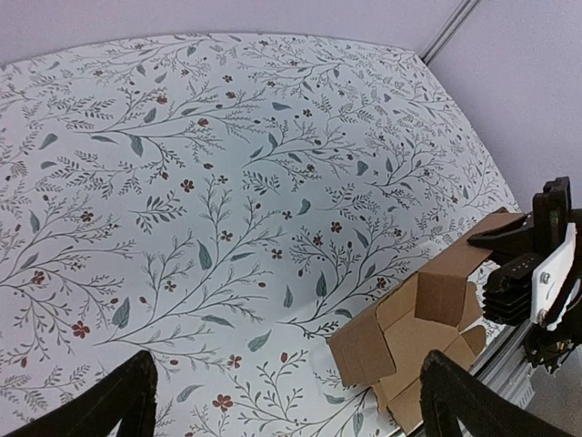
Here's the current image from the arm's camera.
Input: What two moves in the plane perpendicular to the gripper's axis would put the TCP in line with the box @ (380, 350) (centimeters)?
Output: 7.0cm to the right, 10.0cm down
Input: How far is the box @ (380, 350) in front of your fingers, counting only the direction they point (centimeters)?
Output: 9.1cm
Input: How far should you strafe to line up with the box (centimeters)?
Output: 7.0cm to the right
